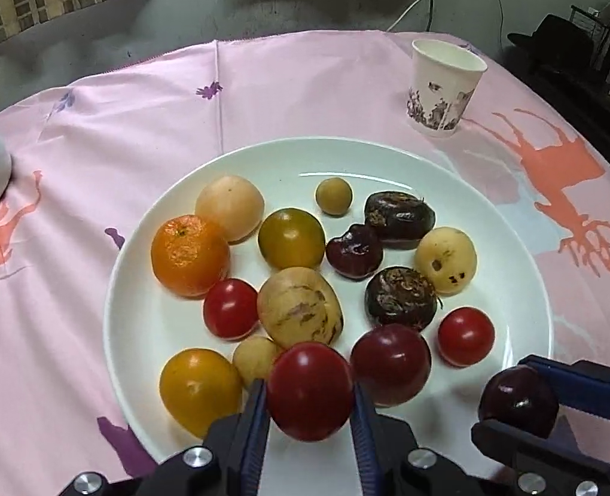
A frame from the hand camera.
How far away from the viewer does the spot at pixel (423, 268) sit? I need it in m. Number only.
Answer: 0.208
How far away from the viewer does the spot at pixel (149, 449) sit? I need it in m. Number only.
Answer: 0.130
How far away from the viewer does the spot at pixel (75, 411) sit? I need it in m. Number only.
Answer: 0.168
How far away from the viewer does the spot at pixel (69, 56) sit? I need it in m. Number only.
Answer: 0.736
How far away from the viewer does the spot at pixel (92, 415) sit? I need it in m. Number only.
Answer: 0.167
